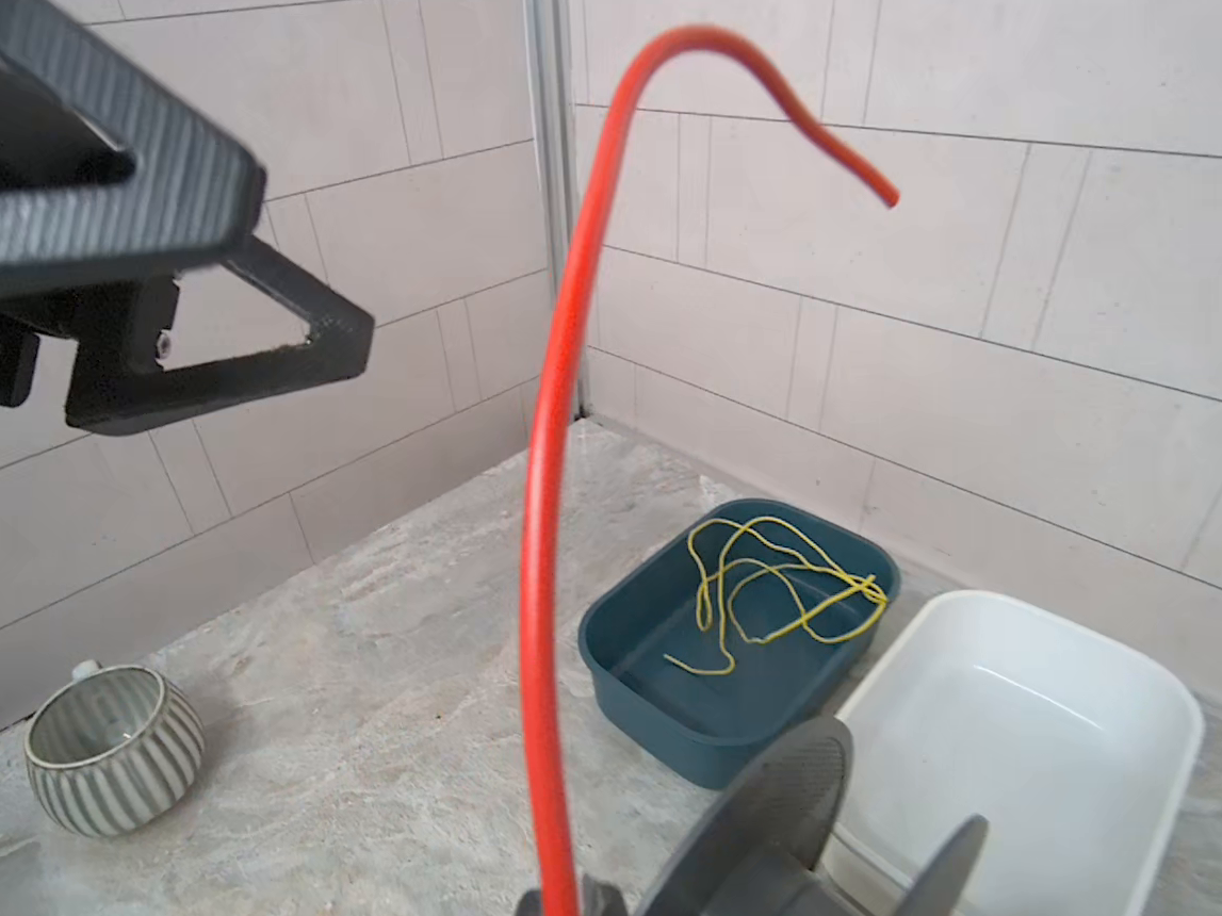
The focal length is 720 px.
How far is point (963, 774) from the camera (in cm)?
48.2
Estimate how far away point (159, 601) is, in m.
0.691
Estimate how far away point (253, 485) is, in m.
0.715
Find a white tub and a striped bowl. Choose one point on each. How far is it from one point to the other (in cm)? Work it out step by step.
White tub: pixel (1012, 719), depth ≈ 51.1 cm
Striped bowl: pixel (96, 715), depth ≈ 51.1 cm
Offset across the image ≈ 65.1 cm
Depth offset = 51.1 − 51.1 = 0.0 cm
Total distance = √(offset across the image² + depth offset²) = √(65.1² + 0.0²) = 65.1 cm
